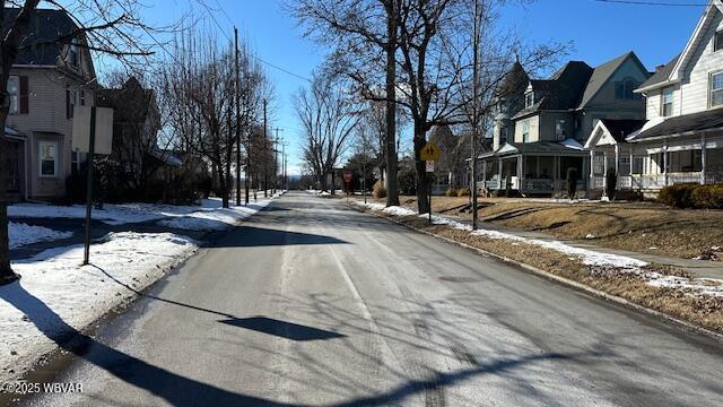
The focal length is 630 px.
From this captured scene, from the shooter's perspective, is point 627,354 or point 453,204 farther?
point 453,204

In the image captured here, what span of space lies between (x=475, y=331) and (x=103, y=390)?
4.05 meters

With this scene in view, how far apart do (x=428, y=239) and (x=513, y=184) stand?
2696 cm

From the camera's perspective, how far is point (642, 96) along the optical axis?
150 feet

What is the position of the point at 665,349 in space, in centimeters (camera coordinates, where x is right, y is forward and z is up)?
(329, 680, -158)

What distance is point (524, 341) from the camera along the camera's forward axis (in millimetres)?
6930

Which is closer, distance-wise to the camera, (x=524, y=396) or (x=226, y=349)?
(x=524, y=396)

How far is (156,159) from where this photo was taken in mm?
35781

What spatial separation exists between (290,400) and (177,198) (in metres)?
33.4

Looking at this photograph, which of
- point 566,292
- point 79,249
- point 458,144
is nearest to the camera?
point 566,292

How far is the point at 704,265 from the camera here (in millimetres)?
12406

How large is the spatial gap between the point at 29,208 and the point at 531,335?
78.9 feet

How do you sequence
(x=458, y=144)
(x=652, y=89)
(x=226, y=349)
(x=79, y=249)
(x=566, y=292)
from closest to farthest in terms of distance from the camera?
(x=226, y=349), (x=566, y=292), (x=79, y=249), (x=652, y=89), (x=458, y=144)

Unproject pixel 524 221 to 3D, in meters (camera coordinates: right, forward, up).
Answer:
(6.17, 23.80, -0.66)

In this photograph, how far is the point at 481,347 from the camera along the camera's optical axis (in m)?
6.62

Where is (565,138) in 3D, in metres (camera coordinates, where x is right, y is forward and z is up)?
(15.70, 48.47, 5.00)

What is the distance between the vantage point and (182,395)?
5090mm

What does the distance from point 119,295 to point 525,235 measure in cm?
1309

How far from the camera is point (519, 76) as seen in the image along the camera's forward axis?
86.3ft

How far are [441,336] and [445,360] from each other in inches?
37.4

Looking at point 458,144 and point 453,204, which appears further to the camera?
point 458,144

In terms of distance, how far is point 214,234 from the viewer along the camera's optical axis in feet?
69.5

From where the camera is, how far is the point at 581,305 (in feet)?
30.4
